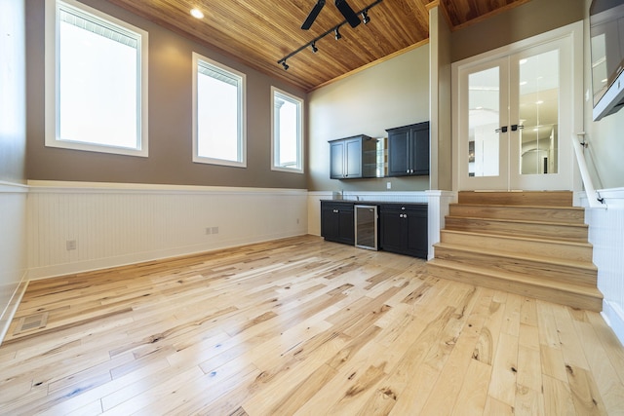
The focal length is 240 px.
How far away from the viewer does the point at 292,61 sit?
14.6 feet

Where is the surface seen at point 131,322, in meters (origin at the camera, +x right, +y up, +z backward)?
(-1.30, -0.83, -1.70)

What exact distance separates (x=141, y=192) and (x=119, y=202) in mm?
278

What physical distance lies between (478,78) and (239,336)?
4459 millimetres

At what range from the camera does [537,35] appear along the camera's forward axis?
118 inches

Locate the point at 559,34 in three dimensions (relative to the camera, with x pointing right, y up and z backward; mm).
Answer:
(3028, 2126, -2881)

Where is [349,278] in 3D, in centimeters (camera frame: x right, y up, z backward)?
(42, -78, -261)

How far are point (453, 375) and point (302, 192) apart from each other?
179 inches

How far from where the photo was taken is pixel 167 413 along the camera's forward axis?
0.98 m

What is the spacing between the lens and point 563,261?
2.21 metres

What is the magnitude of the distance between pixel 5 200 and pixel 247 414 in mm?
2244

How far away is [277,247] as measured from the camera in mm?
4141

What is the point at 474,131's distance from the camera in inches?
138

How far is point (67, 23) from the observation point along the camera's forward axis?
111 inches

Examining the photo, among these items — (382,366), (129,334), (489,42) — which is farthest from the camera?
(489,42)

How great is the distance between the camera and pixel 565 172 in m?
2.94

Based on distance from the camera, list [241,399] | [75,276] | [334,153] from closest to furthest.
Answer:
1. [241,399]
2. [75,276]
3. [334,153]

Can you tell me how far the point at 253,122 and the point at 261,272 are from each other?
3.08 meters

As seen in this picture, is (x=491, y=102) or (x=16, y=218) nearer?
(x=16, y=218)

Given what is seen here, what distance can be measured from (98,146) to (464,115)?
5031mm

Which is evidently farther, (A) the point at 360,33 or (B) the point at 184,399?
(A) the point at 360,33

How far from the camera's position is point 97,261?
2.88 m

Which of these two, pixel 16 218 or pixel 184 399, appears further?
pixel 16 218
